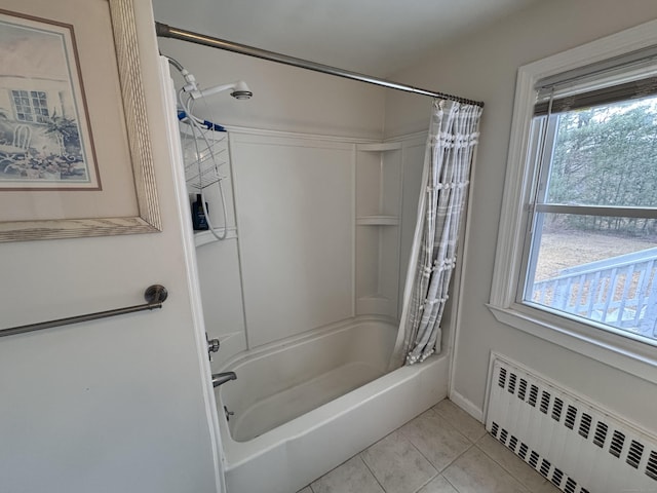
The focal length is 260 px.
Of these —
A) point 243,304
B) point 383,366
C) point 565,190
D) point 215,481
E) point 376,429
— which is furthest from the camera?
point 383,366

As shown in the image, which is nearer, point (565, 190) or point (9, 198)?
point (9, 198)

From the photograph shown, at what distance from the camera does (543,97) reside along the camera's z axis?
1228 mm

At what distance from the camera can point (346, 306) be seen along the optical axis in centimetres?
227

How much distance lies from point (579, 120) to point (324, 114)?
1.41m

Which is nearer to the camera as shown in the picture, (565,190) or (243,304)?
(565,190)

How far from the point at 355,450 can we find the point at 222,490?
74 centimetres

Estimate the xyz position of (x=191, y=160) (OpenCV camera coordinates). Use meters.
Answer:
(-0.77, -0.48, 1.49)

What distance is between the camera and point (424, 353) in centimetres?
169

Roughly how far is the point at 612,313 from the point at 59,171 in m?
2.00

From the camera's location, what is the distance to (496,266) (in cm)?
147

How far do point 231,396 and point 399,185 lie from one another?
1.88 m

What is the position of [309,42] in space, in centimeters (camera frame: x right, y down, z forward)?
(-11, -118, 153)

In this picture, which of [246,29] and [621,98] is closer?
[621,98]

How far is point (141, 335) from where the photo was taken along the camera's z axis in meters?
0.77

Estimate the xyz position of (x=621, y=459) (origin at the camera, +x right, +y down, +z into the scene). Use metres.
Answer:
(1.20, 0.87, 1.08)

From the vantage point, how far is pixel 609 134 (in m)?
1.11

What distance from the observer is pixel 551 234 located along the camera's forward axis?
1314 millimetres

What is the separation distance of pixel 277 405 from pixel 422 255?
1.44m

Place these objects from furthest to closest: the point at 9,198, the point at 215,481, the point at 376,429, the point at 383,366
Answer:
the point at 383,366
the point at 376,429
the point at 215,481
the point at 9,198

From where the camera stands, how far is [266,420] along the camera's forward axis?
68.8 inches

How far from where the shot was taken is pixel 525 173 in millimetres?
1319

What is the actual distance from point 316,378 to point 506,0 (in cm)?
249
